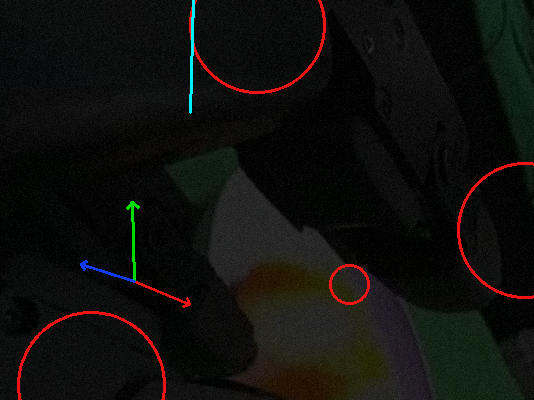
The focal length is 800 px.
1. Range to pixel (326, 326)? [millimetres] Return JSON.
{"answer_mm": 284}
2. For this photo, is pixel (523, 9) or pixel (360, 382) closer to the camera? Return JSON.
{"answer": "pixel (360, 382)"}
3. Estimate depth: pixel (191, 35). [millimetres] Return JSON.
{"answer_mm": 82}
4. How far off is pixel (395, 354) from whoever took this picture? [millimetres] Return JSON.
{"answer_mm": 406}
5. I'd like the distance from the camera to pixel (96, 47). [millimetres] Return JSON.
{"answer_mm": 73}
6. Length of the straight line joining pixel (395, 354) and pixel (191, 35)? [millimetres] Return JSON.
{"answer_mm": 347}
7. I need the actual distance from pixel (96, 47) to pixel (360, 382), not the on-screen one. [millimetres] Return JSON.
{"answer_mm": 227}
